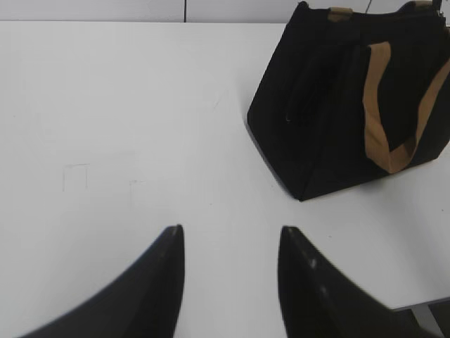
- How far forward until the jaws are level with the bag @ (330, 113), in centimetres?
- 24.0 cm
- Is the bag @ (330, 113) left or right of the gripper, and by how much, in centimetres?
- right: 10.1 cm
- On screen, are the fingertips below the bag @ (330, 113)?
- yes
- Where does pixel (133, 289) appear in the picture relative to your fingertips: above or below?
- below
